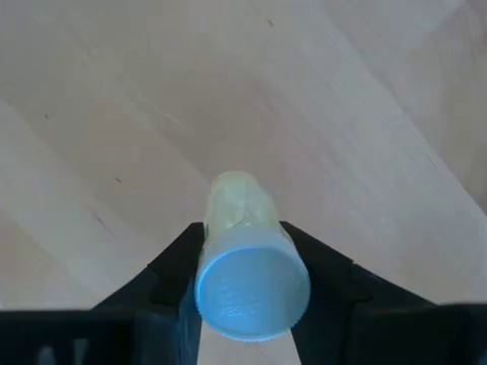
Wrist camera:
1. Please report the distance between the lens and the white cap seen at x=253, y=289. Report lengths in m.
~0.07 meters
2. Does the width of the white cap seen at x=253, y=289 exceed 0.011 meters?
Yes
